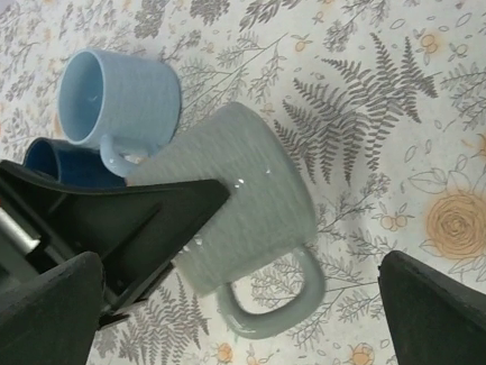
Centering the tool tip on the crowding blue mug at pixel <118, 90> calls for a sideways translation of 113 mm left.
The camera is separated from the ribbed grey mug at pixel <264, 226> by 263 mm.
The TCP must translate sideways to align with the ribbed grey mug at pixel <264, 226>, by 12 mm right.
The forward distance from the fingertips along the gripper's pointing direction to the crowding blue mug at pixel <118, 90> is 278 mm.
